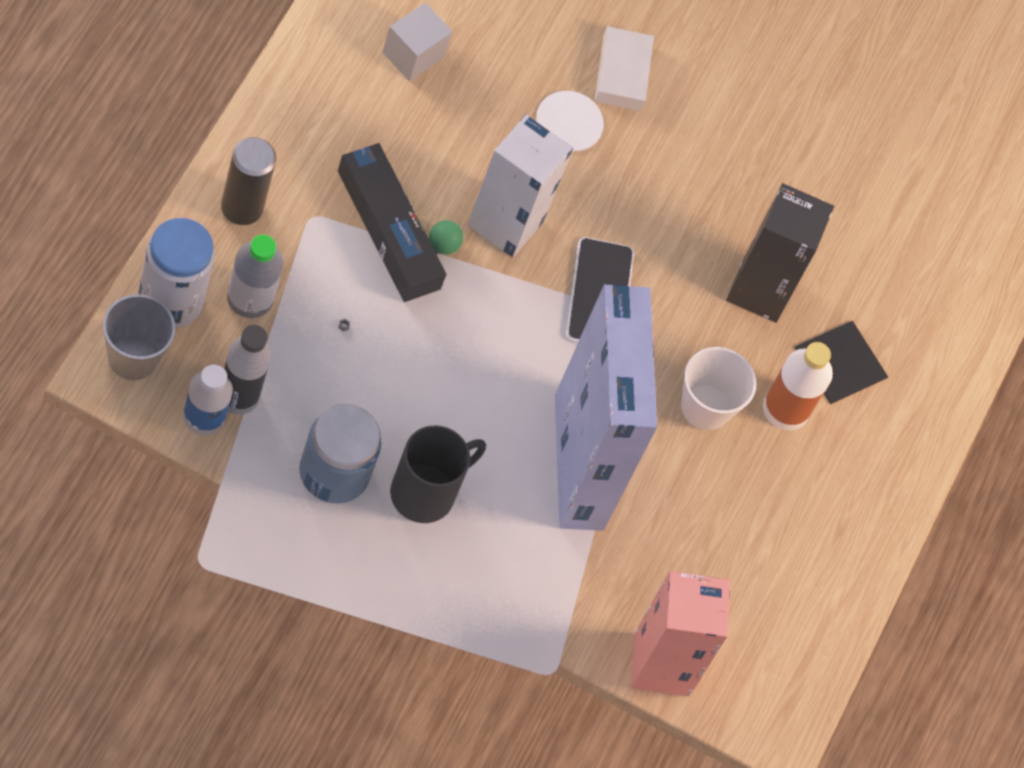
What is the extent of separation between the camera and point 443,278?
4383mm

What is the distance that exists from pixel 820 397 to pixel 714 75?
50.4 centimetres

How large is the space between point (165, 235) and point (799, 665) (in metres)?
0.907

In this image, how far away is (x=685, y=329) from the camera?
4.452 metres

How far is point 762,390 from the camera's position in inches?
174.58

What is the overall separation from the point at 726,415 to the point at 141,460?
108.9cm

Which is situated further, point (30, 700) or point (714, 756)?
point (30, 700)

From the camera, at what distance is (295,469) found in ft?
14.013

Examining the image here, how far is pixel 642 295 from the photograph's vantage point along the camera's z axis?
412.1cm

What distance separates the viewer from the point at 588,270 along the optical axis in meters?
4.453

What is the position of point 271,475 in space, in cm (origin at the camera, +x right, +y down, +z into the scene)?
(-28.5, 10.8, 426.2)

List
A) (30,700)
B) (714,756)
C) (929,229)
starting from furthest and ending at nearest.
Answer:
(30,700) > (929,229) > (714,756)

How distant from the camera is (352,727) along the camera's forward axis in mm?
4972

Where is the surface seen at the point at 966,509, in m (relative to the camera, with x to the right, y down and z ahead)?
(0.670, 0.185, 5.298)

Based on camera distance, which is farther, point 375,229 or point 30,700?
point 30,700

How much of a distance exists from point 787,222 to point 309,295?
58.7 cm

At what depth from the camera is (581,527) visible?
14.105 ft
